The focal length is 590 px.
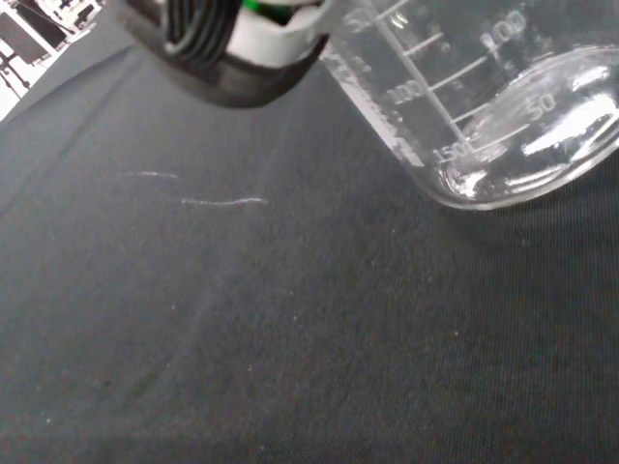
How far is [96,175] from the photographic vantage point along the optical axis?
352 millimetres

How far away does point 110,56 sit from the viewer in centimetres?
56.1

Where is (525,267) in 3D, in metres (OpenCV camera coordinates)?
(0.049, 0.008, 0.136)

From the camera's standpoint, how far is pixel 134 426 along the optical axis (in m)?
0.18

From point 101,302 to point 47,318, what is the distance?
0.04m

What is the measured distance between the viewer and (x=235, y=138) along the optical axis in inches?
10.77

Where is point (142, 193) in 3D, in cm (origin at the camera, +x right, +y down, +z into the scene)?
(-8.4, -1.9, 29.4)

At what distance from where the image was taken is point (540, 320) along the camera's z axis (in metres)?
0.12

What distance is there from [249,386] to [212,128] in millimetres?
170

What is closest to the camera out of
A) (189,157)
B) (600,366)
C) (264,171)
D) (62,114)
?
(600,366)

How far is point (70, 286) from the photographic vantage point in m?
0.27

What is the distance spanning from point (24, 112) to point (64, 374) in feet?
1.59

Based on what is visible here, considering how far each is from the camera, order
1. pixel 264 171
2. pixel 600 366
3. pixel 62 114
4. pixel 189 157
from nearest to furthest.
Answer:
pixel 600 366, pixel 264 171, pixel 189 157, pixel 62 114

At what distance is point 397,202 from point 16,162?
1.369ft

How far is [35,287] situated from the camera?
29.3 centimetres

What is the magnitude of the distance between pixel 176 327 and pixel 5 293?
0.16m

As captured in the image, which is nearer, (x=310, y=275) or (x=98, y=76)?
(x=310, y=275)

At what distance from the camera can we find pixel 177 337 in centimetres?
19.6

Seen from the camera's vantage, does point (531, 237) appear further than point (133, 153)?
No

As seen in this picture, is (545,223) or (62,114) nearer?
(545,223)

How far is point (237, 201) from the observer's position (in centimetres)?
23.4

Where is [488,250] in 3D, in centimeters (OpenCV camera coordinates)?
(4.3, 0.4, 14.5)

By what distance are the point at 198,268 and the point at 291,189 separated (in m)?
0.04
